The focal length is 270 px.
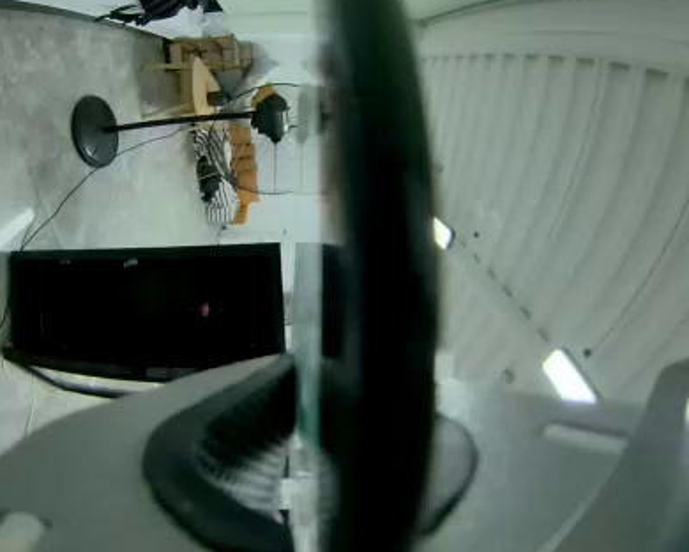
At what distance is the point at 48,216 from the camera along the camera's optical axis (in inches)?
30.27

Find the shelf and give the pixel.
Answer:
(368, 130)

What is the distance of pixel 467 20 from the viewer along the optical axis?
1641 millimetres

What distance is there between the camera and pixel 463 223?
295.4 centimetres

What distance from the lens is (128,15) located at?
696 mm

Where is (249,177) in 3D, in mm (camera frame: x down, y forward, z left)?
(-1497, 3712, 1427)

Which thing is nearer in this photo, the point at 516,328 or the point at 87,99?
the point at 87,99

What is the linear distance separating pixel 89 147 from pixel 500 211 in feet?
10.64

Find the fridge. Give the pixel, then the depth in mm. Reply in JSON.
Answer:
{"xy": [147, 308], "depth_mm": 711}

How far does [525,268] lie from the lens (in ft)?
7.23

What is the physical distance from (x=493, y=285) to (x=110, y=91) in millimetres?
3567

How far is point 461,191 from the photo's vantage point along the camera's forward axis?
2.90 m

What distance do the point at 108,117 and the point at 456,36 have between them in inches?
116.52

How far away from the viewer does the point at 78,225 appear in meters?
0.99

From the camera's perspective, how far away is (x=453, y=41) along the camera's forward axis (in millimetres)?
1983

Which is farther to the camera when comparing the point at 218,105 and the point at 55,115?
the point at 218,105

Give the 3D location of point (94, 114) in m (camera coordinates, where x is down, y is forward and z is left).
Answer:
(-0.904, 0.934, 1.431)

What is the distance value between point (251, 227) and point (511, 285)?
383.5 centimetres

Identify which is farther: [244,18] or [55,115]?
[244,18]
